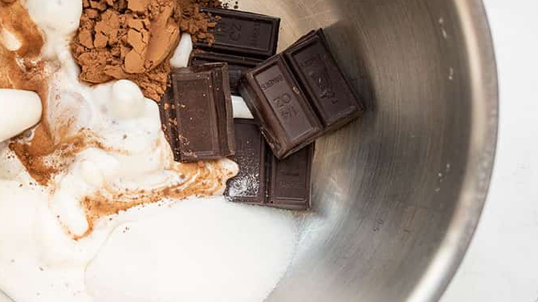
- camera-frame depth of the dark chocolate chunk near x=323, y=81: 31 centimetres.
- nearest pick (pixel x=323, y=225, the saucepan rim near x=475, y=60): The saucepan rim near x=475, y=60.
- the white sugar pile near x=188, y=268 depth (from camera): 30 centimetres.
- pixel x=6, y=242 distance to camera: 30 centimetres.
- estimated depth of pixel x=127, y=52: 31 centimetres.
